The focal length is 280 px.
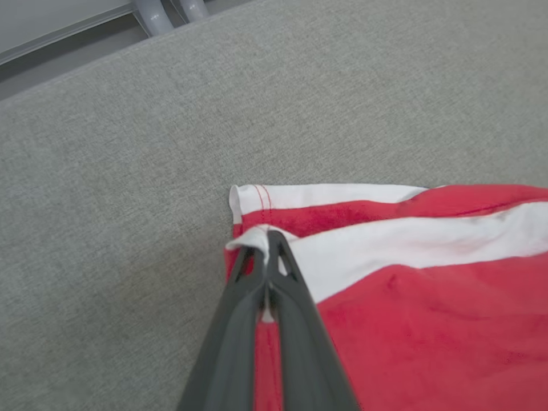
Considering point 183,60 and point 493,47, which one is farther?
point 493,47

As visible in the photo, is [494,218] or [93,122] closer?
[93,122]

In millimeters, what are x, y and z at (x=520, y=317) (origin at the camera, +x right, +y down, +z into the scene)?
(158, 72, 170)

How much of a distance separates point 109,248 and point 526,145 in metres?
0.333

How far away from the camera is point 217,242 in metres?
0.144

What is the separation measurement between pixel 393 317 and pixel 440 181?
10.6cm

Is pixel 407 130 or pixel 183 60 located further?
pixel 407 130

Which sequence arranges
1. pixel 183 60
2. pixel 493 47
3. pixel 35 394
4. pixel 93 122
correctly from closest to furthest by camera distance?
pixel 35 394 → pixel 93 122 → pixel 183 60 → pixel 493 47

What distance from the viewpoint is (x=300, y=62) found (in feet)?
0.597

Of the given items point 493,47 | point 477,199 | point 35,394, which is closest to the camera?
point 35,394

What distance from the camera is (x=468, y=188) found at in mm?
190

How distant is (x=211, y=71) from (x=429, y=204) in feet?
0.511

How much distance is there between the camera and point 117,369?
120mm

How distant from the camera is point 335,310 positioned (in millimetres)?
144

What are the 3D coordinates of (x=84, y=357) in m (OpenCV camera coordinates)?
(-0.084, 0.068, 0.118)

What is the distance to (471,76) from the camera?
233 millimetres

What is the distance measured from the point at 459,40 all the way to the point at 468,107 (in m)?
0.064

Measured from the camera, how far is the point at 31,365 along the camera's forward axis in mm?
112

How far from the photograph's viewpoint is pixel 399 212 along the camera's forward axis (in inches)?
6.70

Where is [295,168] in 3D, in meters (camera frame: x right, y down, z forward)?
(0.013, -0.022, 0.165)

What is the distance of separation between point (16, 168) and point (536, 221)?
11.82 inches

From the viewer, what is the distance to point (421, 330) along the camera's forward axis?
15.5 cm
